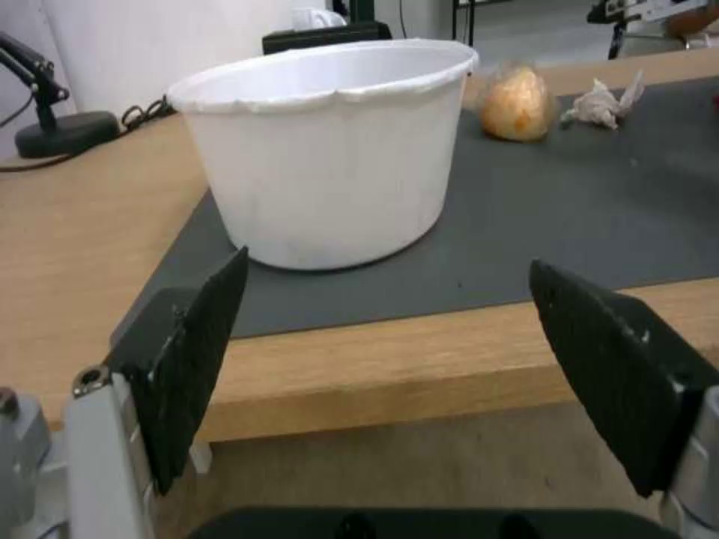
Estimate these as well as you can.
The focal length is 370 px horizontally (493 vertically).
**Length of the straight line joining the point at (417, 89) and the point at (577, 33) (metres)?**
3.479 m

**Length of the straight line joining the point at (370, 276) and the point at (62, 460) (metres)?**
0.194 m

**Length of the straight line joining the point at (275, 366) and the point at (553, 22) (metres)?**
3.458 m

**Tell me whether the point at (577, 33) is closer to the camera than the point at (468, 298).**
no

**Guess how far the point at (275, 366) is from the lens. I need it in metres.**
0.206 m

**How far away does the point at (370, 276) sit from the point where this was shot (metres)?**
0.254 m

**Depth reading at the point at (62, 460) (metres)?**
0.074 m

